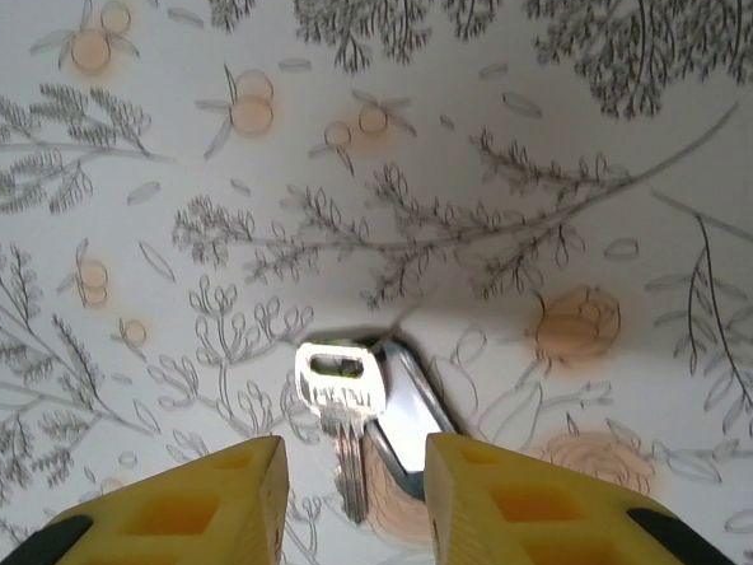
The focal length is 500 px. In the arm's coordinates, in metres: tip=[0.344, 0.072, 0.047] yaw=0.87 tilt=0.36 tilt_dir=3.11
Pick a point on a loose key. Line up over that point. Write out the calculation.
Loose key: at (344, 401)
Where the gripper would land: (384, 387)
Offset right in the image ≈ -0.011 m
Offset up in the image ≈ -0.005 m
Image right, in the arm's axes = (cos(yaw), sin(yaw)) = (cos(0.87), sin(0.87)) = (0.645, 0.764)
Image up, in the arm's axes = (-sin(yaw), cos(yaw)) = (-0.764, 0.645)
Move = offset right × image right + offset up × image up = -0.011 × (0.645, 0.764) + (-0.005) × (-0.764, 0.645) = (-0.003, -0.012) m
New position = tip + move = (0.344, 0.072) + (-0.003, -0.012) = (0.341, 0.060) m
Length of the move = √((-0.003)² + (-0.012)²) = 0.012 m
Already lined up (within 0.02 m)? 0.012 < 0.02, so yes
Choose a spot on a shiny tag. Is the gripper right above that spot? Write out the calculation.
Shiny tag: at (412, 430)
Where the gripper would land: (384, 387)
Offset right in the image ≈ 0.006 m
Offset up in the image ≈ -0.012 m
Image right, in the arm's axes = (cos(yaw), sin(yaw)) = (cos(0.87), sin(0.87)) = (0.645, 0.764)
Image up, in the arm's axes = (-sin(yaw), cos(yaw)) = (-0.764, 0.645)
Move = offset right × image right + offset up × image up = 0.006 × (0.645, 0.764) + (-0.012) × (-0.764, 0.645) = (0.013, -0.003) m
New position = tip + move = (0.344, 0.072) + (0.013, -0.003) = (0.357, 0.069) m
Length of the move = √(0.013² + (-0.003)²) = 0.013 m
Lined up (within 0.02 m)? 0.013 < 0.02, so yes
